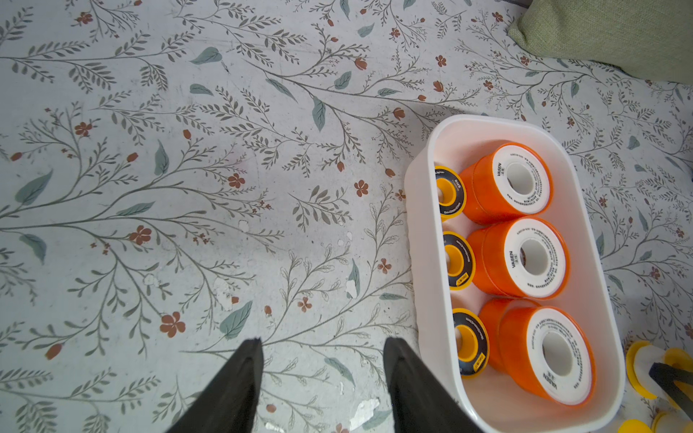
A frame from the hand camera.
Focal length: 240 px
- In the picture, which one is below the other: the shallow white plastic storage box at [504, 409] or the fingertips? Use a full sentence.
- The shallow white plastic storage box at [504, 409] appears below the fingertips in the picture.
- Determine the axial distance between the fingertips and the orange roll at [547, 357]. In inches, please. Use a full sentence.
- The gripper's remaining advance to be level with the orange roll at [547, 357] is 3.1 in.
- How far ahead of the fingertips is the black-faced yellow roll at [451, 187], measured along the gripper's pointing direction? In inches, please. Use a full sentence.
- In the pointing direction, the distance still to close between the jaws and the black-faced yellow roll at [451, 187] is 7.2 in.
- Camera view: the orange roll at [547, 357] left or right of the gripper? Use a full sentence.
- For alignment with the orange roll at [547, 357], the direction of travel is right.
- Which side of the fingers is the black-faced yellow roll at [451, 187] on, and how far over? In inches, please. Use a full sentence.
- Seen from the wrist camera, the black-faced yellow roll at [451, 187] is offset from the fingertips by 5.1 in to the right.
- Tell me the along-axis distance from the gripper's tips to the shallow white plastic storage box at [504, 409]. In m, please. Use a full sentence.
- Only counting the approach direction, the shallow white plastic storage box at [504, 409] is forward of the fingertip plane by 0.047 m.
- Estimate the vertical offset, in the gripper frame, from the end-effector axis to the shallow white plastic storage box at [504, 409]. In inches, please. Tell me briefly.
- Move the gripper 5.3 in down.
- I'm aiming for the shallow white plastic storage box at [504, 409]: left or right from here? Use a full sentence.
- For alignment with the shallow white plastic storage box at [504, 409], the direction of travel is right.
